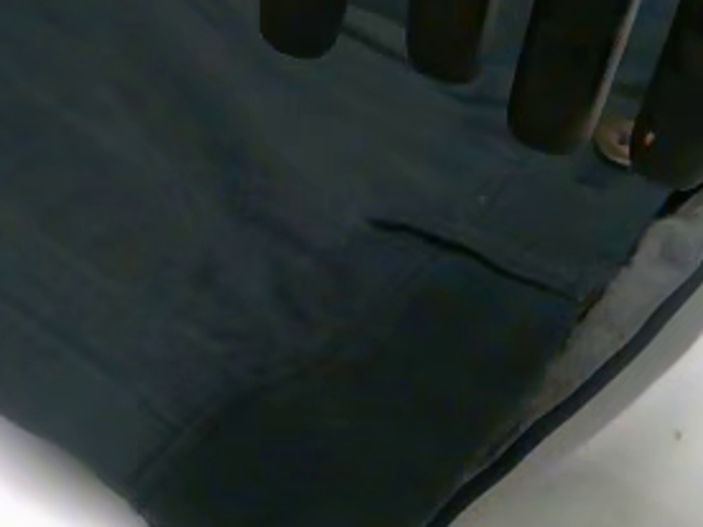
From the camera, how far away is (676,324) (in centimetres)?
26.1

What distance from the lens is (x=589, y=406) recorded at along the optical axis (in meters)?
0.229

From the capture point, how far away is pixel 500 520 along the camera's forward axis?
20.0 cm

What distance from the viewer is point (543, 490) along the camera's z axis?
209 millimetres

